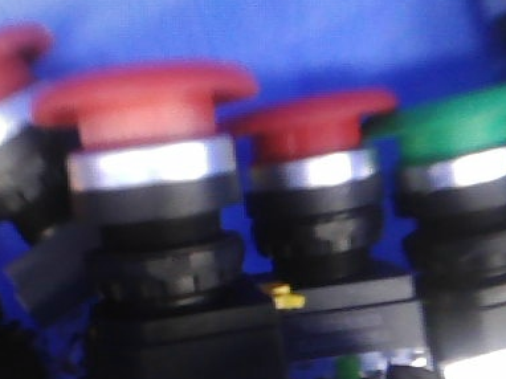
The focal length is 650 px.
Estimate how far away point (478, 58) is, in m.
0.154
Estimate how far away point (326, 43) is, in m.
0.151
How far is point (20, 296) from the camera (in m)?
0.128
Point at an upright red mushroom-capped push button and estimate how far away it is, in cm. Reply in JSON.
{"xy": [143, 114], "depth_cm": 10.0}
